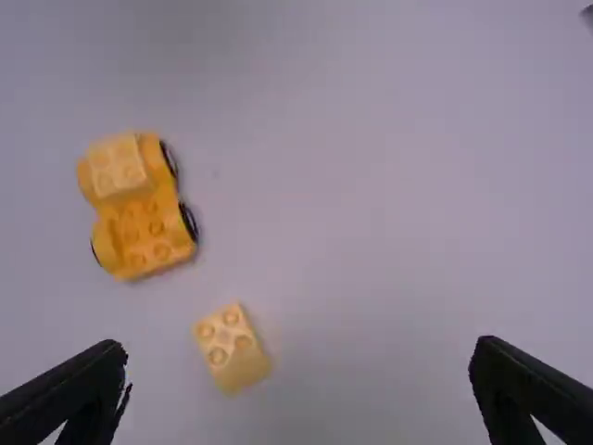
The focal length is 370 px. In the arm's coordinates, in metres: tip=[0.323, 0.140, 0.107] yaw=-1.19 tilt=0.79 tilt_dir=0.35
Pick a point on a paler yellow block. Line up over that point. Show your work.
Paler yellow block: at (237, 362)
Going straight down, the gripper lands at: (294, 355)
Error right in the image ≈ -0.035 m
Error up in the image ≈ -0.003 m
Image right, in the arm's axes = (cos(yaw), sin(yaw)) = (cos(-1.19), sin(-1.19)) = (0.372, -0.928)
Image up, in the arm's axes = (-sin(yaw), cos(yaw)) = (0.928, 0.372)
Move = error right · image right + error up · image up = -0.035 · (0.372, -0.928) + (-0.003) · (0.928, 0.372) = (-0.016, 0.031) m
New position = tip + move = (0.323, 0.140) + (-0.016, 0.031) = (0.307, 0.171) m
Length of the move = √((-0.016)² + 0.031²) = 0.035 m
Lined up before moving (within 0.02 m)? 0.035 ≥ 0.02, so no
